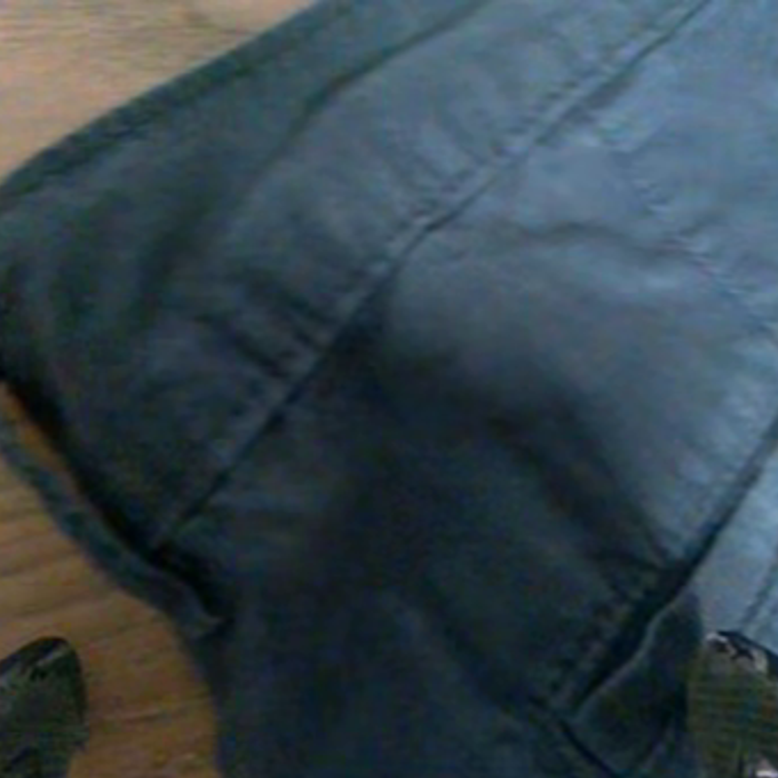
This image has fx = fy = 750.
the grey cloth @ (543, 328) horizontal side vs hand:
Right
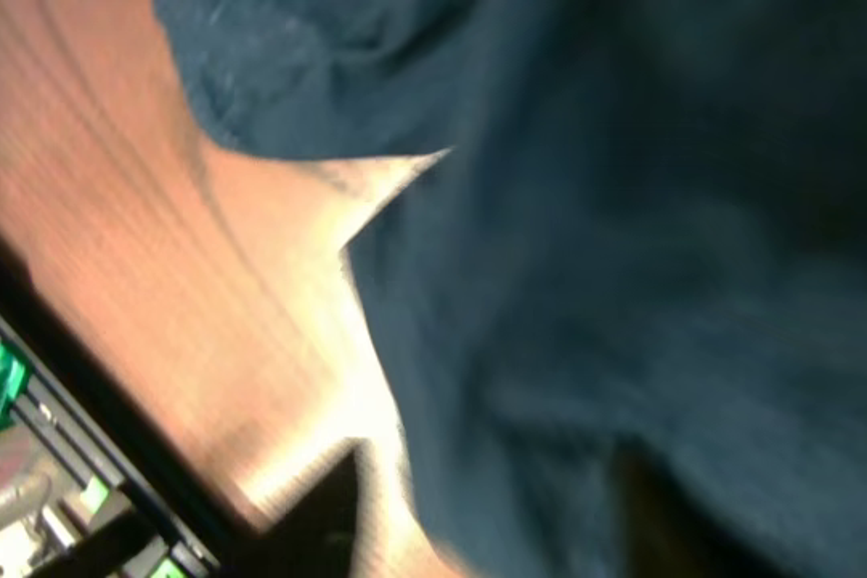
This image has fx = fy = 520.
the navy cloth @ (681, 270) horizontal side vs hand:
Right
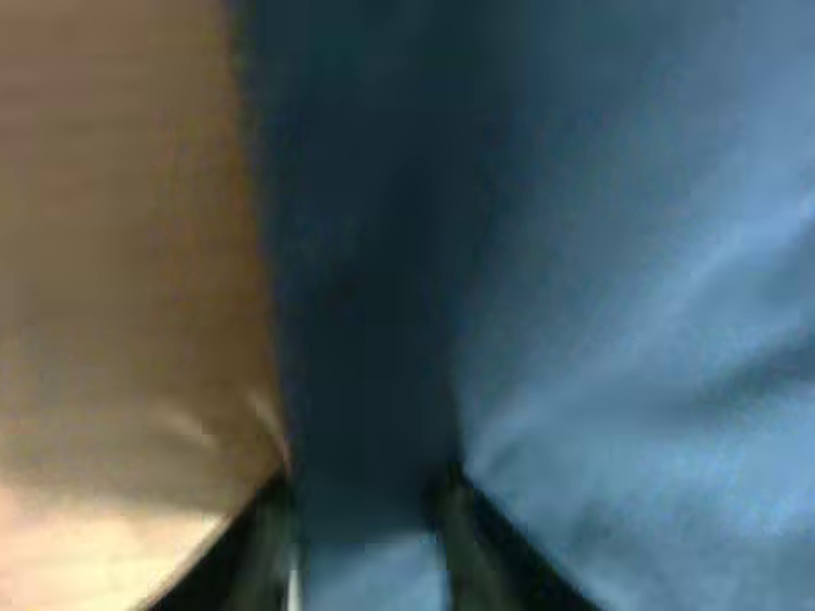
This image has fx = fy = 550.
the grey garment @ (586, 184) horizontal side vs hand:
Right
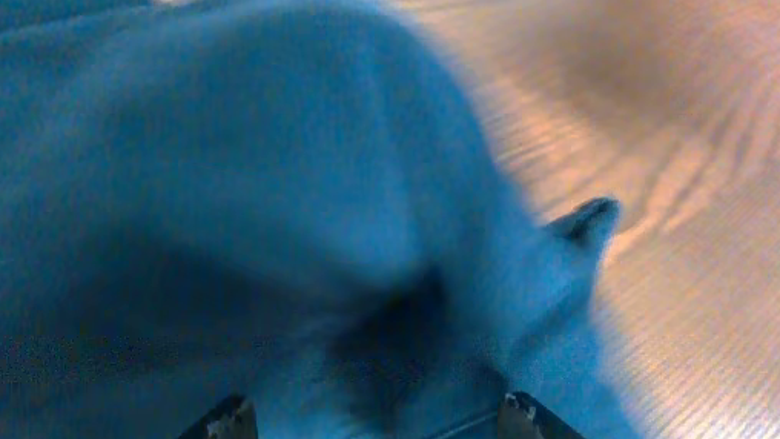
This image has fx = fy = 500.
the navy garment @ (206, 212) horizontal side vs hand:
Left
